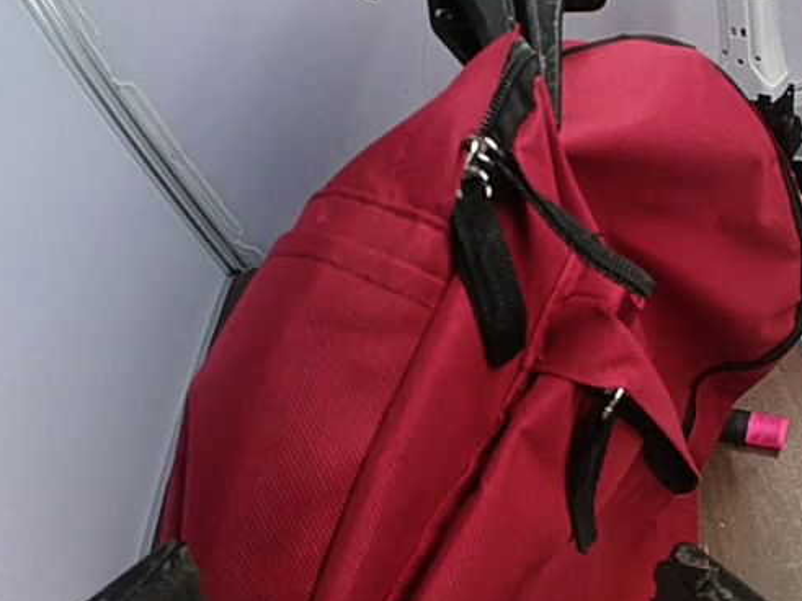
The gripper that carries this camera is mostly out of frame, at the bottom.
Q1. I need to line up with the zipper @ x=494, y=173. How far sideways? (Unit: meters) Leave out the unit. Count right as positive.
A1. 0.015

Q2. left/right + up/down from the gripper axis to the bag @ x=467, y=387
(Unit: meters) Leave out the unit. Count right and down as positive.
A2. (0.008, -0.020)

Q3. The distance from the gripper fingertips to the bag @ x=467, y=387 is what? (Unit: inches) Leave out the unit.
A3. 1.7

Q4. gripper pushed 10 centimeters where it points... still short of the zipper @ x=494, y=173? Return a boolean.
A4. False

